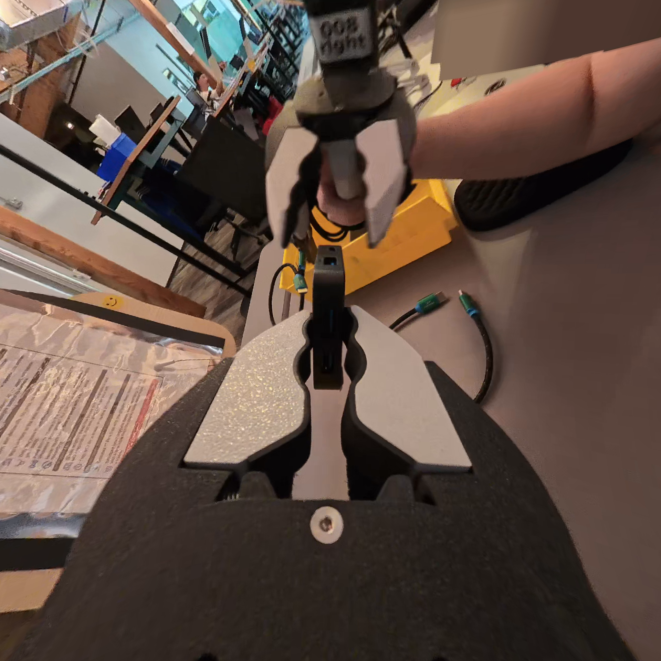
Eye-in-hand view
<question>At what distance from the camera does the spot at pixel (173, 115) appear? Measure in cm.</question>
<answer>241.4 cm</answer>
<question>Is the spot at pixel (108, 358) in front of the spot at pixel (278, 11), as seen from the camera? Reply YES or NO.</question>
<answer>YES</answer>
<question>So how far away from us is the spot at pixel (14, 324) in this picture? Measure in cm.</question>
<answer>32.8 cm</answer>
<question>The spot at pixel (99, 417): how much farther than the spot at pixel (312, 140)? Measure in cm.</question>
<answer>14.6 cm</answer>
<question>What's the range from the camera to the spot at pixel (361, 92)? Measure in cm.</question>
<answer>19.0 cm</answer>
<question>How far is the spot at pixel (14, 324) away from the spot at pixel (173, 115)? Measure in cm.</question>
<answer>296.6 cm</answer>
